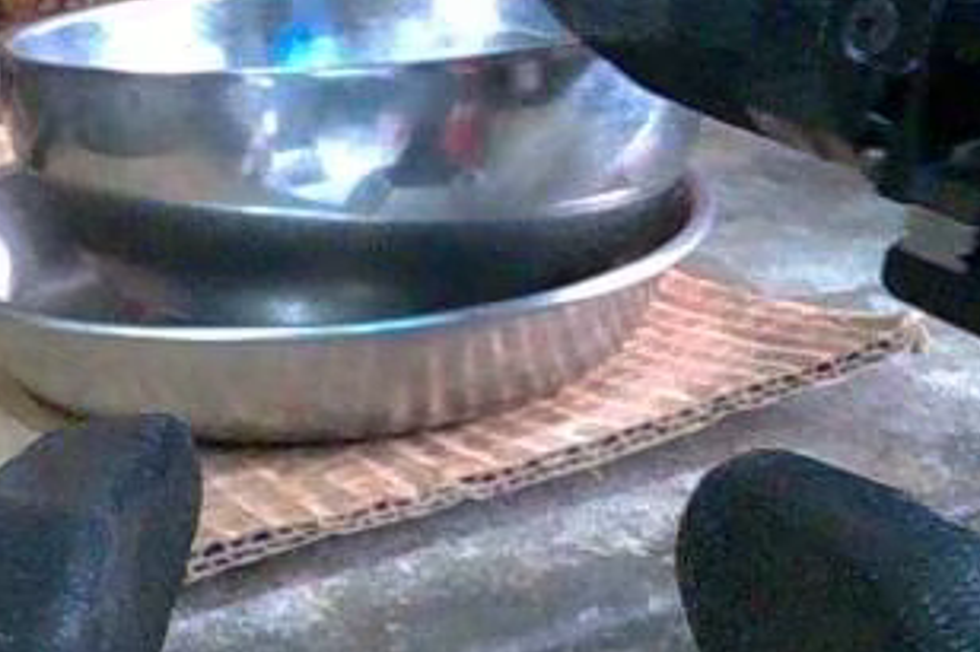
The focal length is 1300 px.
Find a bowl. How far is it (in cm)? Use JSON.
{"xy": [291, 128], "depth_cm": 21.3}
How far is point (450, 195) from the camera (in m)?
0.220
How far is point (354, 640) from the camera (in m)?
0.187
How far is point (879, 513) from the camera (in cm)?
8.6
